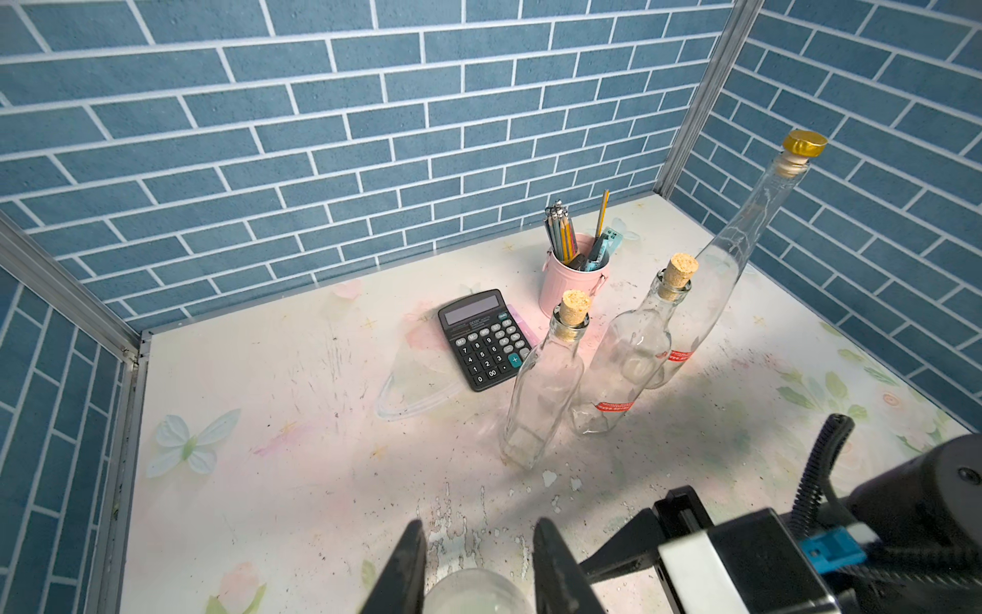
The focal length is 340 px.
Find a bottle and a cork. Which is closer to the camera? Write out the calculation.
Bottle: pixel (635, 344), depth ~ 35.1 cm
Cork: pixel (574, 305), depth ~ 26.5 cm
Compare the depths: 26.5 < 35.1
Answer: cork
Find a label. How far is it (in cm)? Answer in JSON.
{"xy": [601, 406], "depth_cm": 42.1}
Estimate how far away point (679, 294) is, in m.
0.306
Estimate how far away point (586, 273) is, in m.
0.529
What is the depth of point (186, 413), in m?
0.490
